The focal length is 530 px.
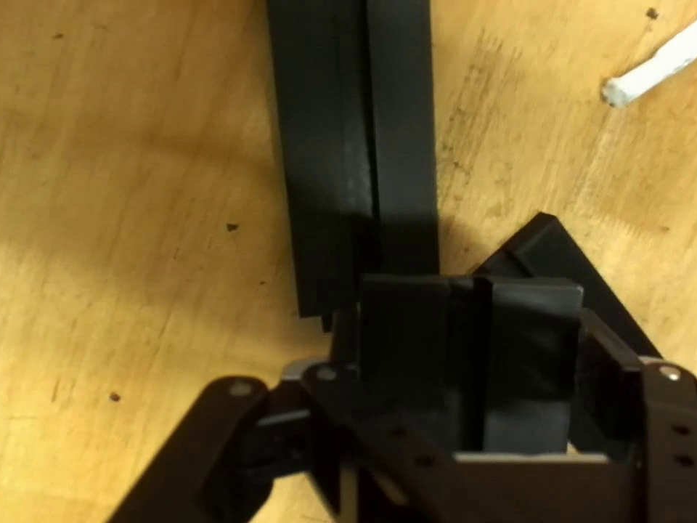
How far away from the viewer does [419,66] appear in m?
0.221

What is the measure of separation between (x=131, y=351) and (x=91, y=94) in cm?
10.8

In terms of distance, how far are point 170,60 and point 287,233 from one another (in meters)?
0.083

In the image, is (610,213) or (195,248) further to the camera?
(610,213)

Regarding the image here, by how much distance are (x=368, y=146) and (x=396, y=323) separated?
0.353 ft

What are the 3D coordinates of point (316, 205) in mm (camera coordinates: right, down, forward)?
(-13, -24, 225)

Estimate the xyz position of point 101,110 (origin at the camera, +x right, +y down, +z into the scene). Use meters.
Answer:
(-0.097, -0.059, 0.214)

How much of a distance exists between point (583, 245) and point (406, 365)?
0.524 ft

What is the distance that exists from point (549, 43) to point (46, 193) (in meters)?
0.222

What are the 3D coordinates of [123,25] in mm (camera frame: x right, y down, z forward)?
(-87, -91, 209)

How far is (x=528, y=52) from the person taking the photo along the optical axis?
0.771 ft

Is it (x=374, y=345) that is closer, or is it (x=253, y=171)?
(x=374, y=345)

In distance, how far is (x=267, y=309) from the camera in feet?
0.793

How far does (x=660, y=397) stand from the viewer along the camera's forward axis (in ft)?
0.363

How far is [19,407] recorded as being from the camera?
0.234 m

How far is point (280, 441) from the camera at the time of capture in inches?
4.46

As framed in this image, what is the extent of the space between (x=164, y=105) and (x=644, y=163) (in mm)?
222

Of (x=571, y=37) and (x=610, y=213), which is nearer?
(x=571, y=37)

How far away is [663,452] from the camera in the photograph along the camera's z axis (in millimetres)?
87

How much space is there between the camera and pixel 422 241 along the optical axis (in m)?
0.234

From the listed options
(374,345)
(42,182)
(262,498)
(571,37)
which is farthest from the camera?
(571,37)

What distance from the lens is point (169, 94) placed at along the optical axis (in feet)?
0.710

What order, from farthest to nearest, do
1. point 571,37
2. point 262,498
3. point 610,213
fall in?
1. point 610,213
2. point 571,37
3. point 262,498
